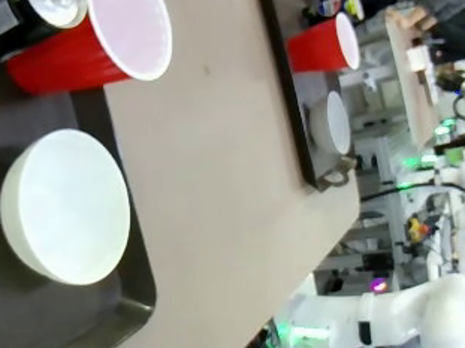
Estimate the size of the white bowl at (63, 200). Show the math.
Actual span ≈ 10.7 cm
Edge pixels: (65, 130), (65, 283)
Apparent span = 283 - 130 = 153 px
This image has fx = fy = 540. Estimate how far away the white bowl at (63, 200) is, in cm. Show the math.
Distance = focal length × actual span / apparent span = 540 × 10.7 / 153 = 37.8 cm
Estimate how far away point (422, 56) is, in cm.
233.4
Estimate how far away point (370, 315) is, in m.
1.04
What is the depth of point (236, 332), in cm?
66.6
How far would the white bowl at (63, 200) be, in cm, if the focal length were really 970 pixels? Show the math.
Distance = focal length × actual span / apparent span = 970 × 10.7 / 153 = 67.8 cm
